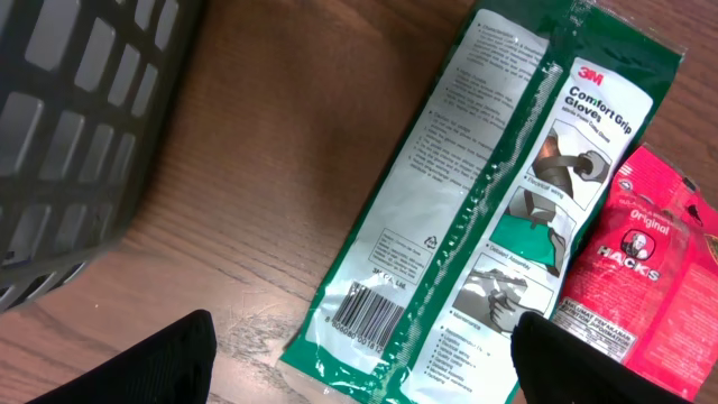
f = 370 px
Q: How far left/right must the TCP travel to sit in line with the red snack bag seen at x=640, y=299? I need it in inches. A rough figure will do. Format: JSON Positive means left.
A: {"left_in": -7}
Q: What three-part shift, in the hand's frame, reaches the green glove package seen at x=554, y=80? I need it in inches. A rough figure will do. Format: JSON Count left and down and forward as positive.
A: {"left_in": -5, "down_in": -2, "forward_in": 7}
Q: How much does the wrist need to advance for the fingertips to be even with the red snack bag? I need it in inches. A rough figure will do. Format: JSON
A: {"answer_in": 4}
